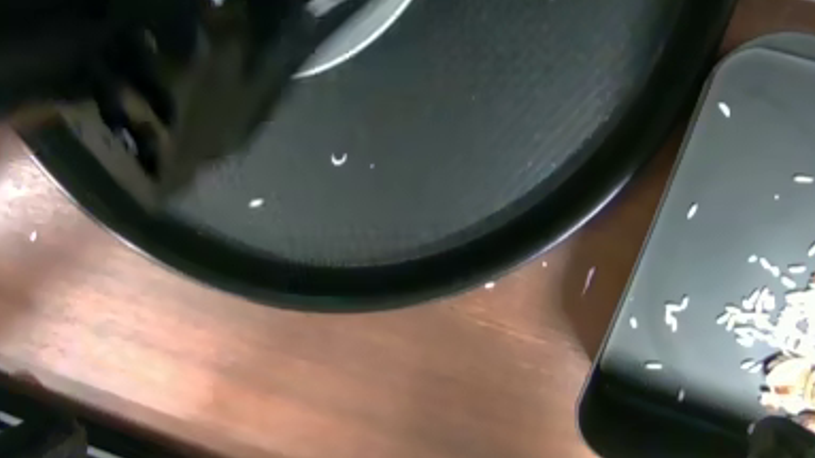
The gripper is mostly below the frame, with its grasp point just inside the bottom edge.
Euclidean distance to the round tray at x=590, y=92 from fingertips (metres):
0.222
